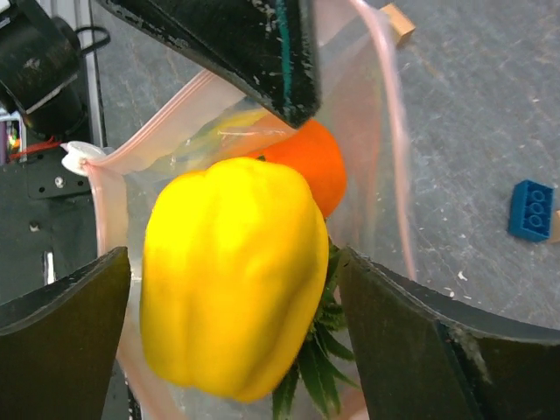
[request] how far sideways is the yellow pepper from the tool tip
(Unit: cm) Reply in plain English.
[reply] Measured left/right from the fingertips, the yellow pepper sits 0.1 centimeters right.
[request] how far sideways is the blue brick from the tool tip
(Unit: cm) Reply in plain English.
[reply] Measured left/right from the fingertips, the blue brick sits 32.6 centimeters right.
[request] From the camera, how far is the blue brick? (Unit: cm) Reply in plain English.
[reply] As far as I can tell, the blue brick is 41.3 centimeters from the camera.
